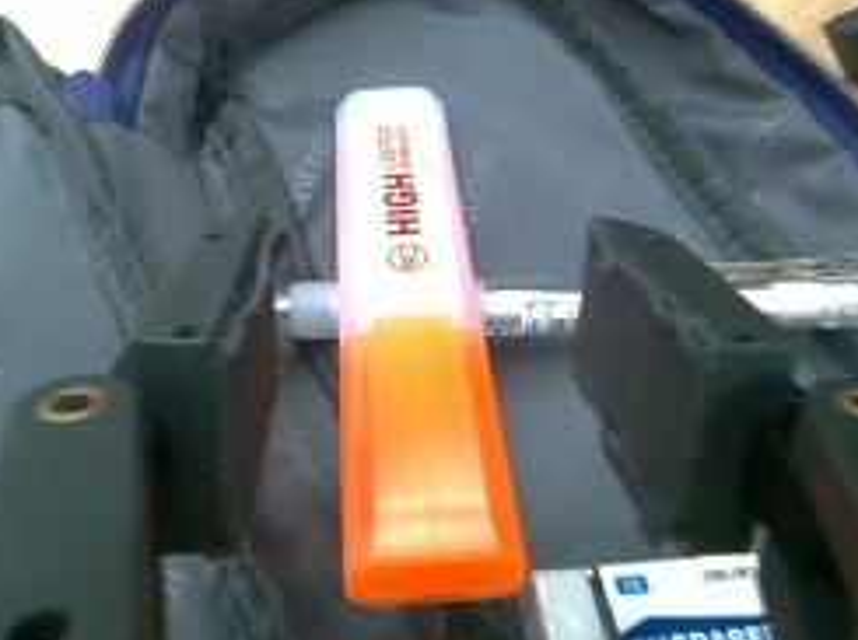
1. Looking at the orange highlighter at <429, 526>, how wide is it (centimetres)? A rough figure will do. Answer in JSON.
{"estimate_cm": 2}
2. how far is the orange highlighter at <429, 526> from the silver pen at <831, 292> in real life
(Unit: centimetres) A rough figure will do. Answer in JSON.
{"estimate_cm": 10}
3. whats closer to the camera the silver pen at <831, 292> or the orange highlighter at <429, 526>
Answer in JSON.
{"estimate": "orange highlighter"}
